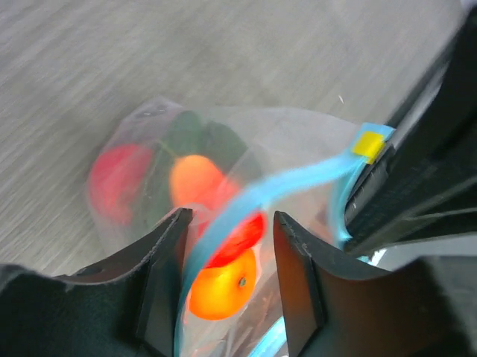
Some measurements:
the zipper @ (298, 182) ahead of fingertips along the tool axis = 0.9 cm
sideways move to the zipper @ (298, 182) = right 3.2 cm
